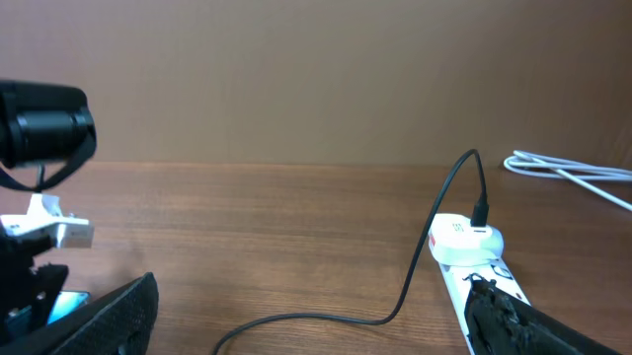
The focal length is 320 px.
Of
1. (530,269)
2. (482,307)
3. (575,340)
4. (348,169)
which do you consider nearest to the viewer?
(575,340)

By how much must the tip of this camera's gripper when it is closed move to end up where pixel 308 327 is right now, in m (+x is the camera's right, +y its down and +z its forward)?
(-0.004, 0.107, 0.205)

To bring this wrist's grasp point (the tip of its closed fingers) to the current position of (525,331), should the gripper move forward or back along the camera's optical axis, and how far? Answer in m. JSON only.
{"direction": "back", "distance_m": 0.025}

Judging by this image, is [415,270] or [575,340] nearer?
[575,340]

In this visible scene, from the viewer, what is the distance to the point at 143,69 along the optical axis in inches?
23.11

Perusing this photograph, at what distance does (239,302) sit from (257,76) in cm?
40.0

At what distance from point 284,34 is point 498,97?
0.39 m

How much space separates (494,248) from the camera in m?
0.33

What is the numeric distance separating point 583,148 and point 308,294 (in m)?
0.60

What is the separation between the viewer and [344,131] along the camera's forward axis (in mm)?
613

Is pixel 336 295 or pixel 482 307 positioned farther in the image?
pixel 336 295

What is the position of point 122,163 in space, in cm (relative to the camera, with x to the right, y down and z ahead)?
(-39.6, -2.8, 66.5)

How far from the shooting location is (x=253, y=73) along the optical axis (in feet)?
1.89

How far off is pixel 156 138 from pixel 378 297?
53.8 centimetres

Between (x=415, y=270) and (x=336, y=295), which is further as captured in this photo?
(x=415, y=270)

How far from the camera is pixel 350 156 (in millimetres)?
635

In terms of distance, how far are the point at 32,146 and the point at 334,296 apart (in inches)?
11.74

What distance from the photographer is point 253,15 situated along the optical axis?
0.53 meters

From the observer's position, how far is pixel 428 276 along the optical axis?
0.36 metres

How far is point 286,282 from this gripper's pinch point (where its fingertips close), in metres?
0.27

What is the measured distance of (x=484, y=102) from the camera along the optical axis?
1.872ft

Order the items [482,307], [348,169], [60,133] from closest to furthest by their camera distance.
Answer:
[482,307] < [60,133] < [348,169]

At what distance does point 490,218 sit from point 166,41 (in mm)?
605

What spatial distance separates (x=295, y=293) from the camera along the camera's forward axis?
0.34 metres

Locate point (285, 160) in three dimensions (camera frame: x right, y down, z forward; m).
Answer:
(-0.054, -0.033, 0.648)

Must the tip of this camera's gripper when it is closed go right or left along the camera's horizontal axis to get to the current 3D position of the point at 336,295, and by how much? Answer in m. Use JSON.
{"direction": "right", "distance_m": 0.025}

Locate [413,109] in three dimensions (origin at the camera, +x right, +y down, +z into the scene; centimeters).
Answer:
(18.4, -12.2, 58.6)
